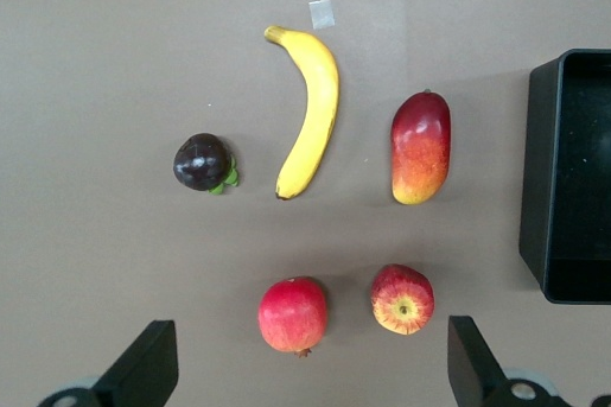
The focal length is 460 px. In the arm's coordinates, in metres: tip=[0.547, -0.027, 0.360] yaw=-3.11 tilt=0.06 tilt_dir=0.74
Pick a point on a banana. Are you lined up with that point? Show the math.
Banana: at (312, 57)
Where the gripper would land: (350, 167)
Error right in the picture ≈ -0.037 m
Error up in the picture ≈ 0.122 m
Picture right, in the arm's axes = (cos(yaw), sin(yaw)) = (cos(-3.11), sin(-3.11)) = (-1.000, -0.032)
Picture up, in the arm's axes = (-sin(yaw), cos(yaw)) = (0.032, -1.000)
Move = error right × picture right + error up × picture up = -0.037 × (-1.000, -0.032) + 0.122 × (0.032, -1.000) = (0.041, -0.121) m
Target = tip + move = (0.547, -0.027) + (0.041, -0.121) = (0.588, -0.148) m
Distance to move = √(0.041² + (-0.121)²) = 0.128 m
Lined up (within 0.02 m)? 0.128 ≥ 0.02, so no
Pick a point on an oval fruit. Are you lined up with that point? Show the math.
Oval fruit: at (420, 128)
Where the gripper would land: (350, 167)
Error right in the picture ≈ 0.074 m
Error up in the picture ≈ 0.047 m
Picture right, in the arm's axes = (cos(yaw), sin(yaw)) = (cos(-3.11), sin(-3.11)) = (-1.000, -0.032)
Picture up, in the arm's axes = (-sin(yaw), cos(yaw)) = (0.032, -1.000)
Move = error right × picture right + error up × picture up = 0.074 × (-1.000, -0.032) + 0.047 × (0.032, -1.000) = (-0.072, -0.049) m
Target = tip + move = (0.547, -0.027) + (-0.072, -0.049) = (0.475, -0.076) m
Distance to move = √((-0.072)² + (-0.049)²) = 0.087 m
Lined up (within 0.02 m)? 0.087 ≥ 0.02, so no
